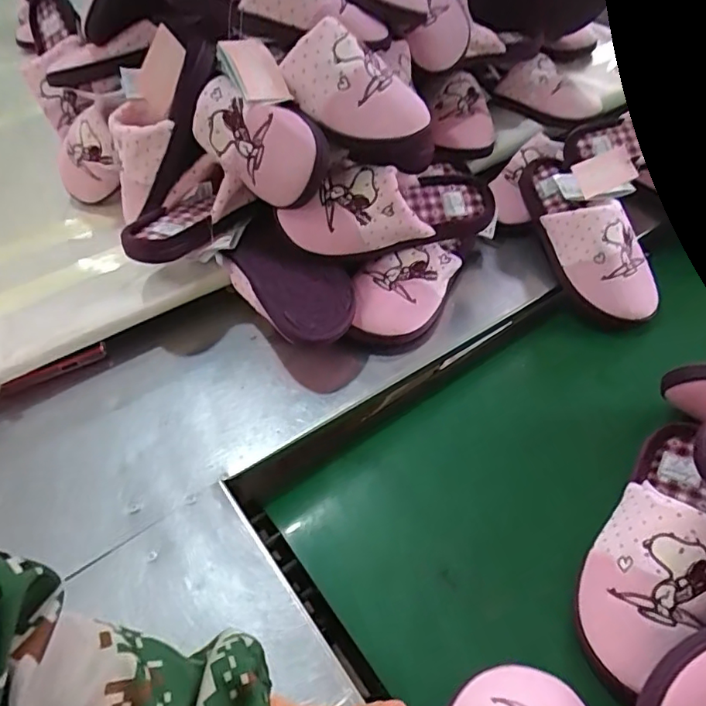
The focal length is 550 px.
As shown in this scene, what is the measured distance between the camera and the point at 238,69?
52.1 centimetres

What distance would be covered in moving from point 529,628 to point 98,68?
2.631 feet

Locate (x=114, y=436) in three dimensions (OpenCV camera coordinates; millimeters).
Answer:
(-248, 87, 572)

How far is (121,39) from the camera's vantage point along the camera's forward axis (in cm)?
64.9

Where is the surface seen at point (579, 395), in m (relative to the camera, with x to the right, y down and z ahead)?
(0.246, 0.047, 0.597)

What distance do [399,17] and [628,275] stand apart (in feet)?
1.209

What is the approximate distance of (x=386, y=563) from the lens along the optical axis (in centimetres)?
51.2

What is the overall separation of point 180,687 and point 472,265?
1.798ft

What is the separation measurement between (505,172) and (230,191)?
1.151 ft

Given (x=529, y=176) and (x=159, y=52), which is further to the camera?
(x=529, y=176)

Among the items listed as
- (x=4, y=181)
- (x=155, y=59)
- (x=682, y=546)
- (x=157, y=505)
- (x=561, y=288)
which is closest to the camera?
(x=682, y=546)

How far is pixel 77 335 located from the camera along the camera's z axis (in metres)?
0.609

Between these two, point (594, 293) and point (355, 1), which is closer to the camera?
point (355, 1)

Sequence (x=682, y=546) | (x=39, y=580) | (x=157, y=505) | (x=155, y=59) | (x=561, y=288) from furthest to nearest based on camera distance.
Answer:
(x=561, y=288), (x=155, y=59), (x=157, y=505), (x=682, y=546), (x=39, y=580)

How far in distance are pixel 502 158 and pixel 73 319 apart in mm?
563

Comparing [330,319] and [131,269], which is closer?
[330,319]

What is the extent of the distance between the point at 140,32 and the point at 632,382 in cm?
70.1

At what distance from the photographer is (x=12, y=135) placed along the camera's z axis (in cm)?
90.9

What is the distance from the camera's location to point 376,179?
546mm

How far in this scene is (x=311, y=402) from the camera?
588 mm

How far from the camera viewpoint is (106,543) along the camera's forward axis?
0.495 meters

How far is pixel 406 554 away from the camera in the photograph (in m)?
0.516

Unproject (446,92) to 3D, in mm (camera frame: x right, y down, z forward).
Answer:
(119, -332, 700)
